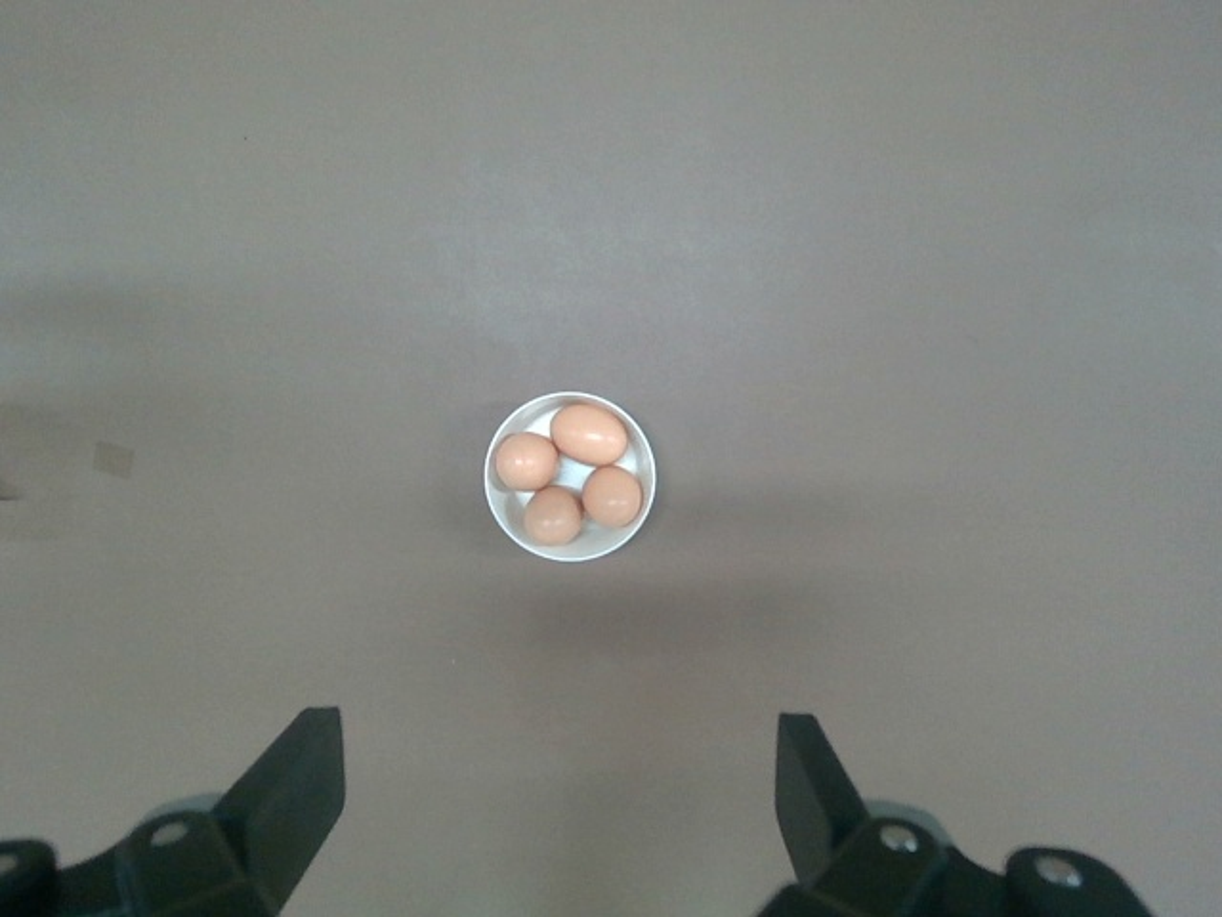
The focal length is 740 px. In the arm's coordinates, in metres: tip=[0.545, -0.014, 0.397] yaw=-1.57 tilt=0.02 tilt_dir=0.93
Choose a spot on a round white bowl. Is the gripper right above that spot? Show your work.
Round white bowl: pixel (493, 488)
Going straight down, the gripper lands at: (604, 494)
Error right in the picture ≈ -0.078 m
Error up in the picture ≈ 0.005 m
Picture right, in the arm's axes = (cos(yaw), sin(yaw)) = (cos(-1.57), sin(-1.57)) = (0.001, -1.000)
Picture up, in the arm's axes = (-sin(yaw), cos(yaw)) = (1.000, 0.001)
Move = error right × picture right + error up × picture up = -0.078 × (0.001, -1.000) + 0.005 × (1.000, 0.001) = (0.005, 0.078) m
New position = tip + move = (0.545, -0.014) + (0.005, 0.078) = (0.550, 0.064) m
Length of the move = √(0.005² + 0.078²) = 0.078 m
Lined up (within 0.02 m)? 0.078 ≥ 0.02, so no
